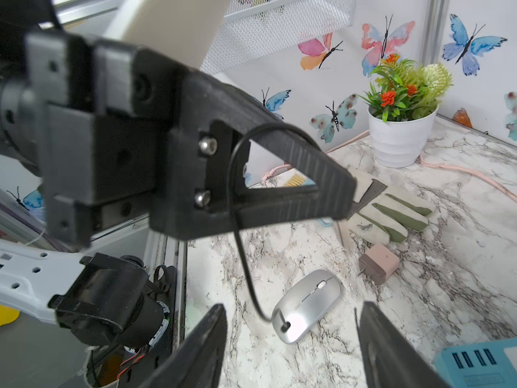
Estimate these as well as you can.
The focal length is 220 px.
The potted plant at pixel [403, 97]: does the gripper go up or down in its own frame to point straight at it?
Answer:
up
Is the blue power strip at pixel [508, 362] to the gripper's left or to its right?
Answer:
right
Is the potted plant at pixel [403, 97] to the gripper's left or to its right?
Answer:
right
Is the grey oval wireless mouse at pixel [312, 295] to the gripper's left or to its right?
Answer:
right
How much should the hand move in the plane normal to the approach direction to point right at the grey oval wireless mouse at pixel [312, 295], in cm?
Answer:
3.5 cm right / 17.6 cm down
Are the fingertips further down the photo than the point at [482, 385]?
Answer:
no
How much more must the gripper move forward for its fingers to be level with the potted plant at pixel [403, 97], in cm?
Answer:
35.7 cm
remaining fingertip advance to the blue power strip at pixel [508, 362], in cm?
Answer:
6.4 cm
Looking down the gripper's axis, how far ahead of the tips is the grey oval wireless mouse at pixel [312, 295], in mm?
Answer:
156 mm
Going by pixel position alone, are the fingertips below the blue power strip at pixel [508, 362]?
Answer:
no
